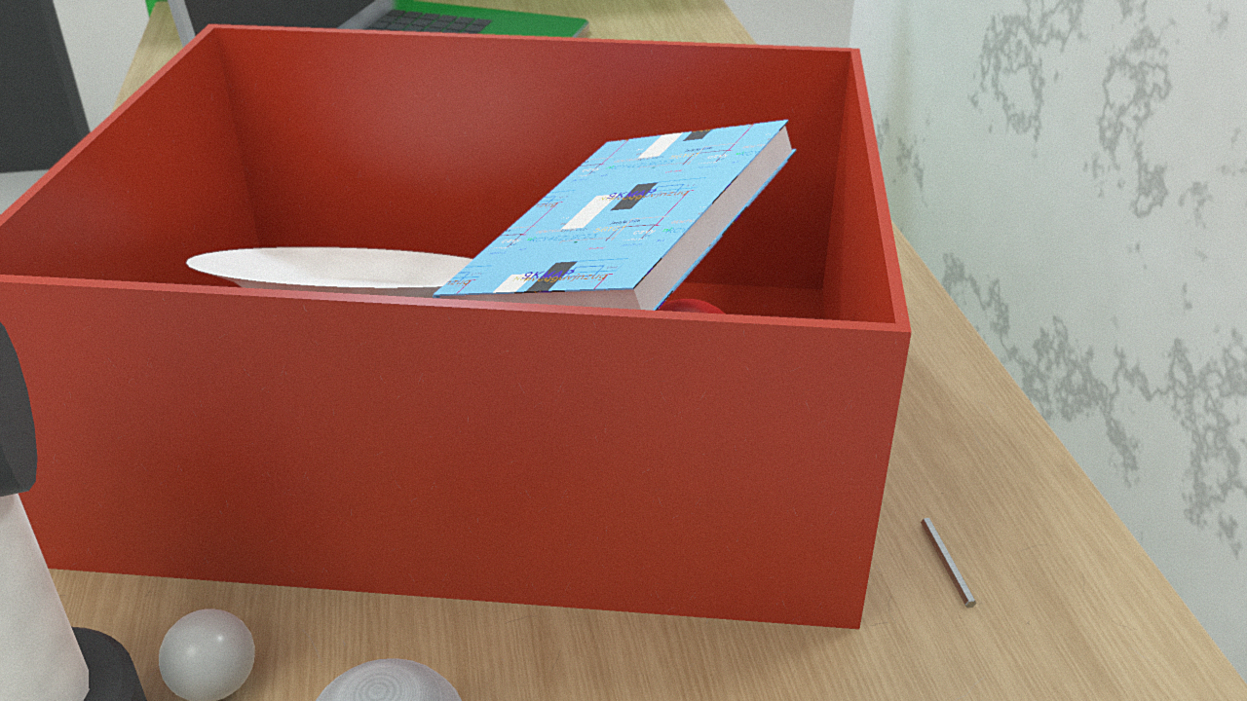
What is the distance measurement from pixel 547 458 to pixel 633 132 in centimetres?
29.5

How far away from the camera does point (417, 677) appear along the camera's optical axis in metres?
0.452

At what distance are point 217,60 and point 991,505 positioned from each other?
0.531 m

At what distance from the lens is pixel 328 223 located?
79.8 cm

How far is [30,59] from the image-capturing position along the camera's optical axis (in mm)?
2700

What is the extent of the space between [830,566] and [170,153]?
0.438 m

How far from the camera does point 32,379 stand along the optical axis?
1.680 ft

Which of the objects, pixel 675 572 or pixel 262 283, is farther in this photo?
pixel 262 283

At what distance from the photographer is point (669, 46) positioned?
70.2 cm

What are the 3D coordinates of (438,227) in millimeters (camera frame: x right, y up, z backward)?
(-125, 83, -791)

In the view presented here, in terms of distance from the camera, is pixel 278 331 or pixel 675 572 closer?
pixel 278 331

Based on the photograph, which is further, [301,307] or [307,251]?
[307,251]

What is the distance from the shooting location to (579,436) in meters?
0.501

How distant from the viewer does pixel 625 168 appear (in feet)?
2.074

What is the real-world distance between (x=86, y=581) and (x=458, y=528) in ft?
0.638

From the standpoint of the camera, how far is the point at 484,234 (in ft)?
2.594

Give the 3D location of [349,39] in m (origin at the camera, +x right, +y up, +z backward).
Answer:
(-0.168, 0.191, -0.720)
